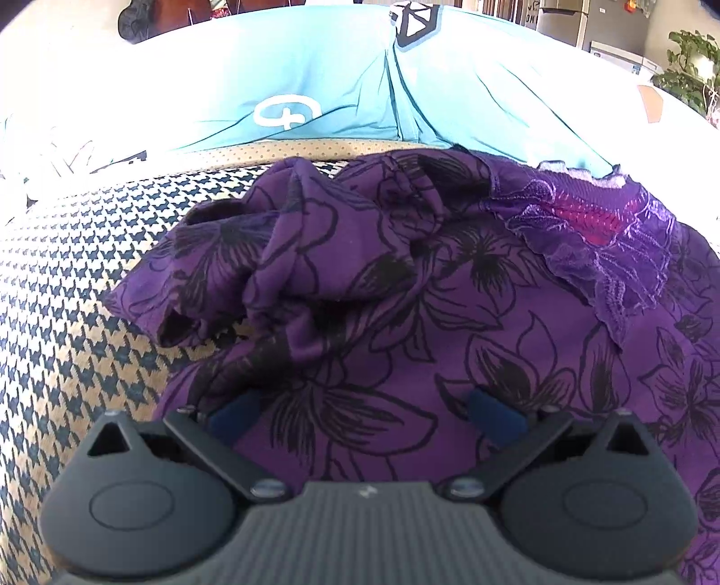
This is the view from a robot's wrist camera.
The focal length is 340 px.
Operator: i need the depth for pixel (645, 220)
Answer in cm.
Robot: 24.5 centimetres
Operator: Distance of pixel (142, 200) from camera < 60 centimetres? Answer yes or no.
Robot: Yes
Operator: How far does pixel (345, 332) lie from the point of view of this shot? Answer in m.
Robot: 0.143 metres
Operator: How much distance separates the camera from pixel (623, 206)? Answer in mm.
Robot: 243 millimetres
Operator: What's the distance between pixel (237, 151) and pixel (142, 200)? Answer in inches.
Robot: 4.5 inches
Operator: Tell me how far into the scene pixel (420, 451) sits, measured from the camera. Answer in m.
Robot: 0.136 metres
